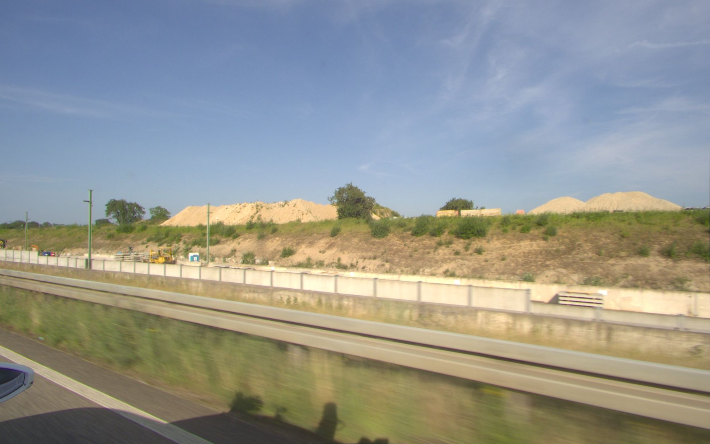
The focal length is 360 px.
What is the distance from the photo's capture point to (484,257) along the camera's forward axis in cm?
4012

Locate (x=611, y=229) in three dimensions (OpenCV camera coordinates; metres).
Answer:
(27.46, 0.06, 38.87)

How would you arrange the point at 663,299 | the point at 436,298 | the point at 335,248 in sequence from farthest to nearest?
the point at 335,248 > the point at 663,299 > the point at 436,298

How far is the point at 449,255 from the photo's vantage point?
42.2 meters

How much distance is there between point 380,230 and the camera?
50.9m

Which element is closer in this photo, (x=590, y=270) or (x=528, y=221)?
(x=590, y=270)

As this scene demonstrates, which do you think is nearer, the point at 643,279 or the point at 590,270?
the point at 643,279

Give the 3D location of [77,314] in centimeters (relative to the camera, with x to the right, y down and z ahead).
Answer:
(-388, 115, 506)

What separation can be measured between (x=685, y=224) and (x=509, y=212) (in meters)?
16.5

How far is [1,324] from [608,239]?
45041 mm

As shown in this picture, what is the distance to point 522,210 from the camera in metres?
51.7

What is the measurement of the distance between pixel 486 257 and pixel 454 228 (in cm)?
818

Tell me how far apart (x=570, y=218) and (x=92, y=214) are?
5133 centimetres

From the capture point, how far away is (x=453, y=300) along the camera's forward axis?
17.3 m

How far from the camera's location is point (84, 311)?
4.94 m

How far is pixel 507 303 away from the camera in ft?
52.5

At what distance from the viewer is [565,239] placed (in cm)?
3903

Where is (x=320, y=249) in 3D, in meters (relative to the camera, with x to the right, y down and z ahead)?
(-5.21, 2.92, 53.90)

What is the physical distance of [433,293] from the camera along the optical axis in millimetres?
17776

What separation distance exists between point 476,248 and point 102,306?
132 feet

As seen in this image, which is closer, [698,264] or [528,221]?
[698,264]

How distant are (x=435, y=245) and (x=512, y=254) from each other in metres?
8.97

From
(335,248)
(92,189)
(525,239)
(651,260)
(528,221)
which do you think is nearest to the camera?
(651,260)
